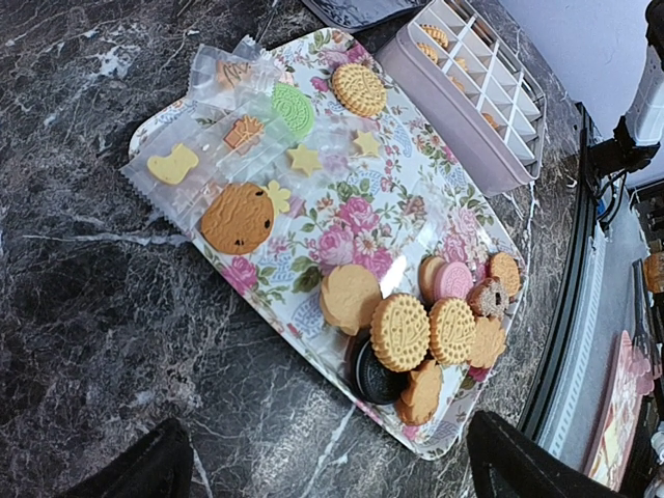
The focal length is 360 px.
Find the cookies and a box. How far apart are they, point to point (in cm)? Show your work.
Cookies: pixel (416, 333), depth: about 21.3 cm
Box: pixel (457, 114), depth: about 27.1 cm
Offset across the image: about 17.5 cm
Depth offset = 27.1 - 21.3 = 5.8 cm
Straight-line distance = sqrt(offset across the image^2 + depth offset^2) = sqrt(17.5^2 + 5.8^2) = 18.4 cm
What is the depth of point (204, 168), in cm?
18.1
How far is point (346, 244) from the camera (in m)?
0.23
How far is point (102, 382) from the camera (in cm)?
15.1
